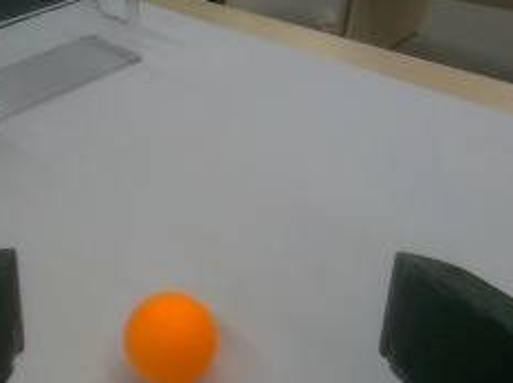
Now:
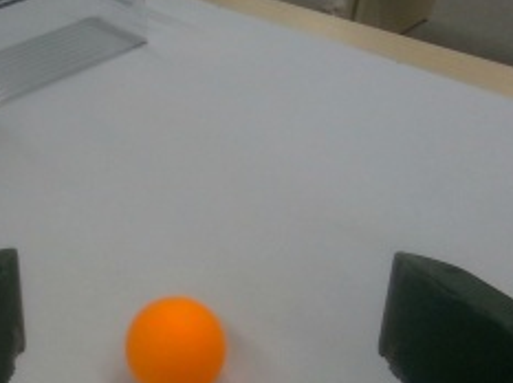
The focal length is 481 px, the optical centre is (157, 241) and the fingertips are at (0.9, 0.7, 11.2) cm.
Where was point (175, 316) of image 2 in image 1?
[170, 310]
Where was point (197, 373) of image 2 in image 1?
[191, 364]
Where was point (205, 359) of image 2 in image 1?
[199, 351]
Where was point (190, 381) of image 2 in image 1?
[185, 372]
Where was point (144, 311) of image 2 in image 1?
[141, 305]
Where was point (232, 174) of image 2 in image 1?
[224, 181]
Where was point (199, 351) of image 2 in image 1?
[193, 343]
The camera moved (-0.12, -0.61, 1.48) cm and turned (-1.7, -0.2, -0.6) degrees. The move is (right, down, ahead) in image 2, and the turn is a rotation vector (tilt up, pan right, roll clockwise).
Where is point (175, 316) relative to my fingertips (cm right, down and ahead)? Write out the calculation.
Match in image 1: (170, 310)
Lens distortion: small
Without the rotation = (170, 310) rotated by (1.7, 0.2, 0.6) degrees = (171, 296)
Parallax in y = 296 - 316 = -20 px
Pixels from centre = 296 - 241 = 55 px
Depth = (focal length * move down - pixels from centre * move ahead) / parallax = (481 * (-0.61) - 55 * 1.48) / (-20) = (-293.41 - 81.4) / (-20) = -374.81 / (-20) = 18.7 cm
Right of the camera = (x - centre x) * depth / focal length = (175 - 157) * 18.7 / 481 = 0.7 cm
Down from the camera = (y - centre y) * depth / focal length = (316 - 241) * 18.7 / 481 = 2.9 cm
From the fingertips = (right, down, depth) - fingertips = (0.7, 2.9, 18.7) - (0.9, 0.7, 11.2) = (-0.2, 2.2, 7.5) cm
Between the fingers? no
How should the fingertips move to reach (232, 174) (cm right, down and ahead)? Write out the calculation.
Match in image 1: (224, 181)
Lens distortion: small
Without the rotation = (224, 181) rotated by (1.7, 0.2, 0.6) degrees = (227, 167)
Parallax in y = 167 - 174 = -7 px, too small to triangulate
Depth by eye ~ 30.1 cm
Right of the camera = (x - centre x) * depth / focal length = (232 - 157) * 30.1 / 481 = 4.7 cm
Down from the camera = (y - centre y) * depth / focal length = (174 - 241) * 30.1 / 481 = -4.2 cm
From the fingertips = (right, down, depth) - fingertips = (4.7, -4.2, 30.1) - (0.9, 0.7, 11.2) = (3.8, -4.9, 18.9) cm
Between the fingers? no
